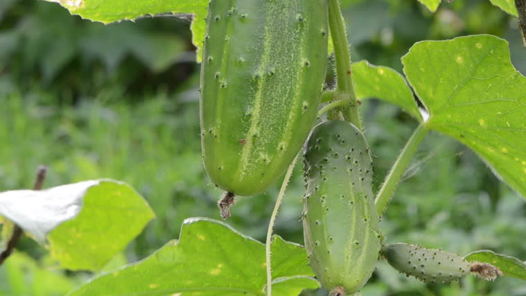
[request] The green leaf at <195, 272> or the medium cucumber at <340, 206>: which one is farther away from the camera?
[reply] green leaf
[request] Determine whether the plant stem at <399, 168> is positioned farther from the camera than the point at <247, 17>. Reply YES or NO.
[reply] YES
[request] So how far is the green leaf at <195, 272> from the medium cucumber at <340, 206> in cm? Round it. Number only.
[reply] 13
